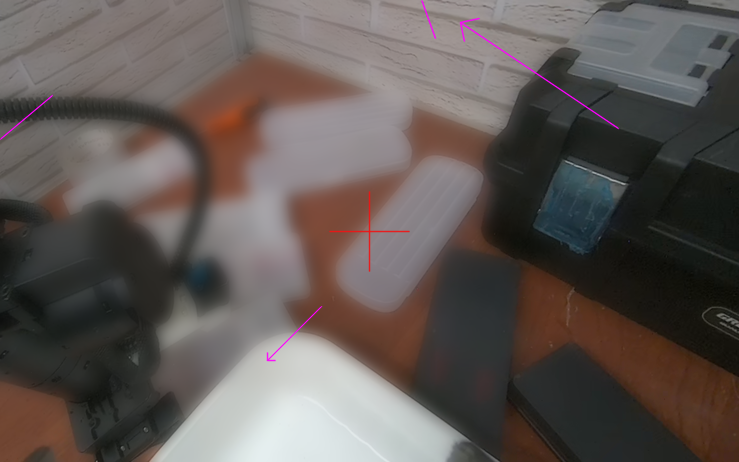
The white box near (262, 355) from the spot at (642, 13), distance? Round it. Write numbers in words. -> Forty-two centimetres.
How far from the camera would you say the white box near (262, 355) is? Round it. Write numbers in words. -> Thirty-four centimetres.
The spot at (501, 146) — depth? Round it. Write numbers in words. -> Forty-three centimetres.
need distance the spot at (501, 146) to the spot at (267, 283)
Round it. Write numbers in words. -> Twenty-six centimetres.
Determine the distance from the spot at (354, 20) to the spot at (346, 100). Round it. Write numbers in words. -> Fourteen centimetres.
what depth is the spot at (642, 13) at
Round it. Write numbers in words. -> Forty-four centimetres.
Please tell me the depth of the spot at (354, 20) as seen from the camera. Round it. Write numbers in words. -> Seventy centimetres.
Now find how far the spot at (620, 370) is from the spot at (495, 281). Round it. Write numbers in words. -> Eleven centimetres.
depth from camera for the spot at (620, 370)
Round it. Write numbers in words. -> Forty-three centimetres.
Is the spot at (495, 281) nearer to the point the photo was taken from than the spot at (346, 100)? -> Yes.
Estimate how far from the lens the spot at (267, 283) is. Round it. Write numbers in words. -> Forty-five centimetres.
